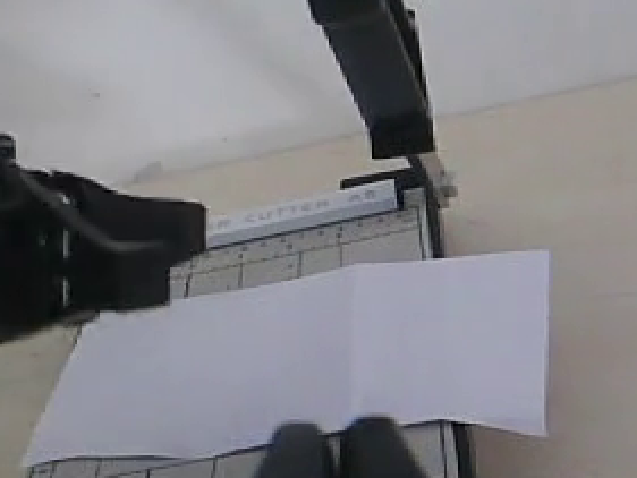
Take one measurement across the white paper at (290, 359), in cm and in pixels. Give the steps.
True size ≈ 21.7 cm
Edges: (65, 374), (547, 342)
Size in the image = √((547 - 65)² + (374 - 342)²) = 483 px
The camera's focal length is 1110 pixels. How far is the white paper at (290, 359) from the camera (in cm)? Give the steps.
Distance = focal length · true size / size in the image = 1110 · 21.7 / 483 = 49.9 cm
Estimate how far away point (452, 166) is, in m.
0.644
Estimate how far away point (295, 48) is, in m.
0.672
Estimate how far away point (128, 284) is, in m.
0.359
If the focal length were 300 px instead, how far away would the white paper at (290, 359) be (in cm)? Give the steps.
Distance = focal length · true size / size in the image = 300 · 21.7 / 483 = 13.5 cm
